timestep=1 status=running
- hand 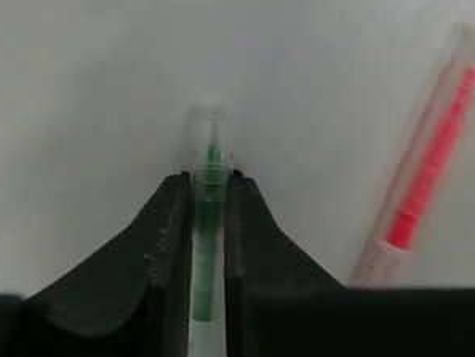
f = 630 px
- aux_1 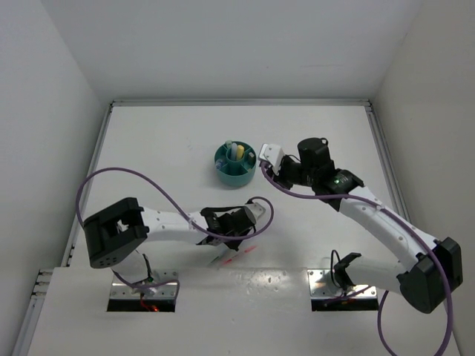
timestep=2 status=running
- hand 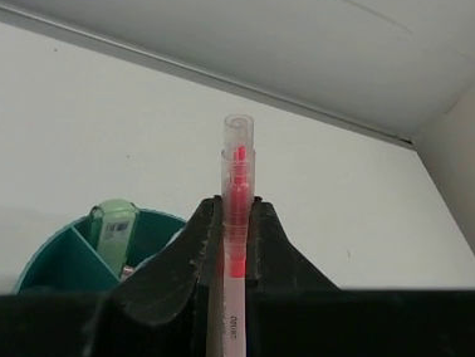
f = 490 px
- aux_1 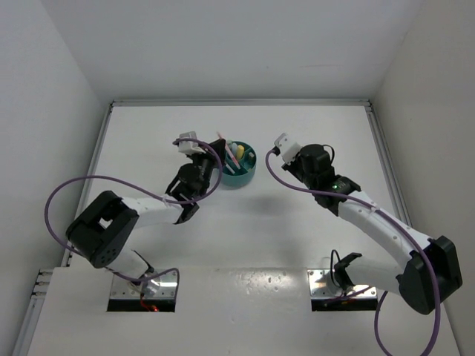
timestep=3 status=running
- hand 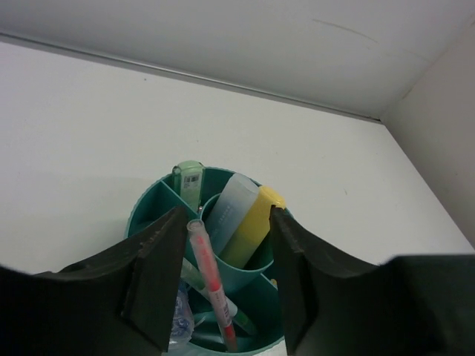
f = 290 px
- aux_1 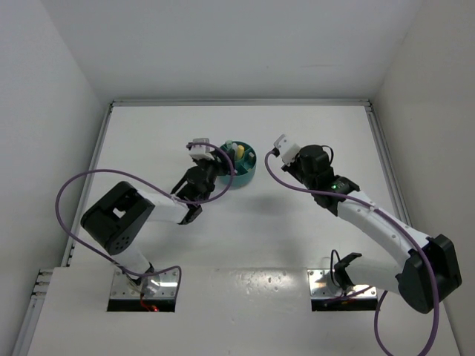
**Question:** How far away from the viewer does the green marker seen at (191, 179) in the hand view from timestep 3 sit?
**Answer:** 23.7 centimeters

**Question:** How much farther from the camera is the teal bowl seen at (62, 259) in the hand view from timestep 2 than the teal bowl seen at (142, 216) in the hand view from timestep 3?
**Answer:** 4.8 centimeters

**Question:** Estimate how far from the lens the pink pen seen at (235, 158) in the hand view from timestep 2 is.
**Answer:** 14.5 centimeters

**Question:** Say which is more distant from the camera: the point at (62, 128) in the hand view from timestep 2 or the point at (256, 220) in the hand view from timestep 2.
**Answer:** the point at (62, 128) in the hand view from timestep 2

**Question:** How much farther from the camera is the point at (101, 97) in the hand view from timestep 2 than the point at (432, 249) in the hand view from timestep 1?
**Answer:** 32.3 centimeters

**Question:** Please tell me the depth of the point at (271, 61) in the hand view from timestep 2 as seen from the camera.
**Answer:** 68.3 centimeters

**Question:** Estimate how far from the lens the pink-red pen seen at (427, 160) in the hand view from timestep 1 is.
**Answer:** 15.0 centimeters

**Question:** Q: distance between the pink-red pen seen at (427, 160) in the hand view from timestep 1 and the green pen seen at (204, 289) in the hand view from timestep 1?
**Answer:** 6.3 centimeters

